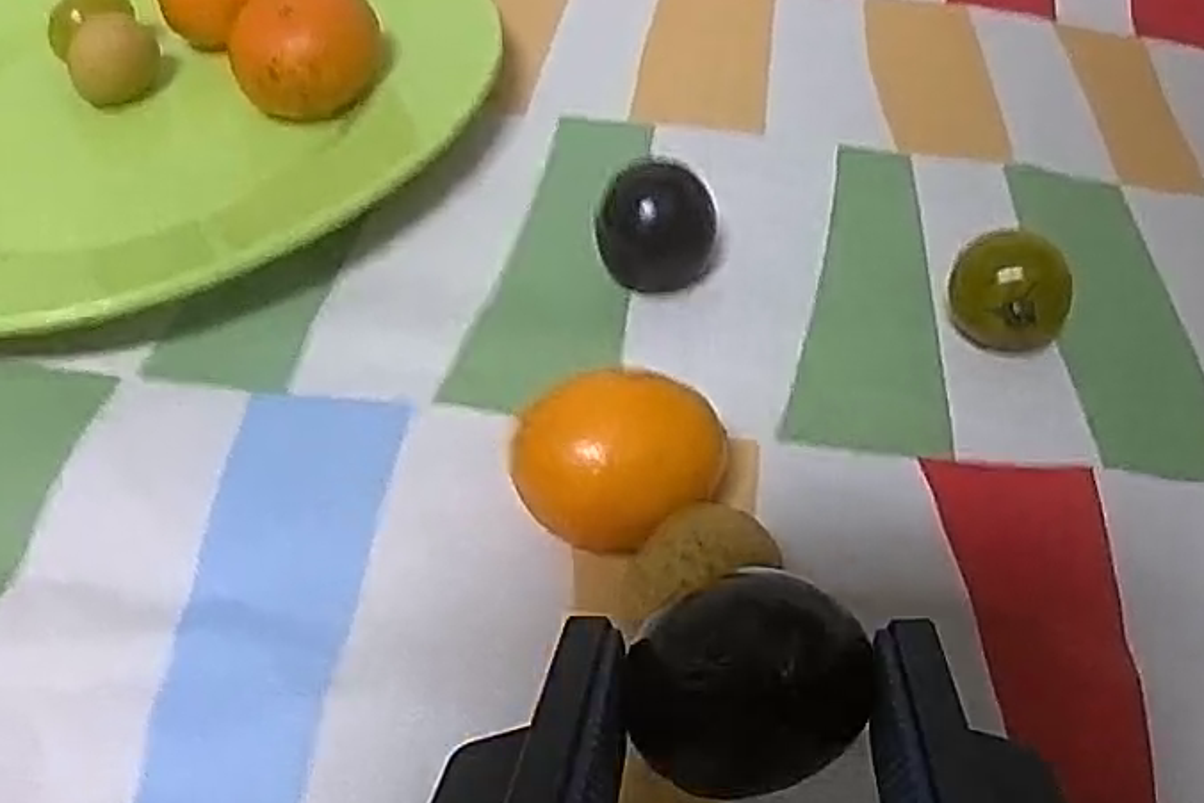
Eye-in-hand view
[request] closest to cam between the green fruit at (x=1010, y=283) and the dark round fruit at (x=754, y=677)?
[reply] the dark round fruit
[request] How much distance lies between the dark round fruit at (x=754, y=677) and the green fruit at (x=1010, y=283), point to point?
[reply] roughly 14.5 cm
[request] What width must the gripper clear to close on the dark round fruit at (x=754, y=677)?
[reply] roughly 2.7 cm
